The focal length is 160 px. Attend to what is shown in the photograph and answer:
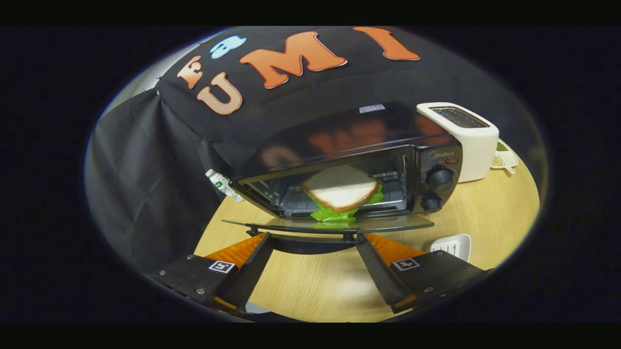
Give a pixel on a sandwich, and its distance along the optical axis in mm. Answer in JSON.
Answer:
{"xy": [340, 190], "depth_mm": 288}

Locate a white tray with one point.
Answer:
(452, 245)

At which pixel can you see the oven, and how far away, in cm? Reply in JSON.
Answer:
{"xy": [349, 160], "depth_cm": 18.7}

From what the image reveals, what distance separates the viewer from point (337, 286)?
224 mm

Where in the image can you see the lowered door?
(330, 227)

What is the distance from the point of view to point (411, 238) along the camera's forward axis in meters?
0.238

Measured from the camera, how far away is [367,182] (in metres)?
0.273

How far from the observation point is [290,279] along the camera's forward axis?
0.883 feet

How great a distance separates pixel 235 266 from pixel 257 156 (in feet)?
0.971

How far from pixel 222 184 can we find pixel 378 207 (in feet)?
1.806

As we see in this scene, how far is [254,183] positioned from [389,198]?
268mm

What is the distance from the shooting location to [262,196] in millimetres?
333

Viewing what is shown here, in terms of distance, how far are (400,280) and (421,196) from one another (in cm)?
18.0

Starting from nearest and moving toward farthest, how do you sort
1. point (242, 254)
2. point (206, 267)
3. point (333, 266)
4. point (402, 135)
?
point (206, 267) → point (242, 254) → point (402, 135) → point (333, 266)

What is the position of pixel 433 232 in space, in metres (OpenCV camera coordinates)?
(0.220, 0.111, 0.220)

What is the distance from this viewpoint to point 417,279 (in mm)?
55

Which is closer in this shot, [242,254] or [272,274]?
[242,254]

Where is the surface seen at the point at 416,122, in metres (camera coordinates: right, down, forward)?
(0.146, -0.096, 0.181)

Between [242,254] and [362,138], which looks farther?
[362,138]

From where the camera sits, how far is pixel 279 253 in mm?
335

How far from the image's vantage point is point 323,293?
0.221 meters
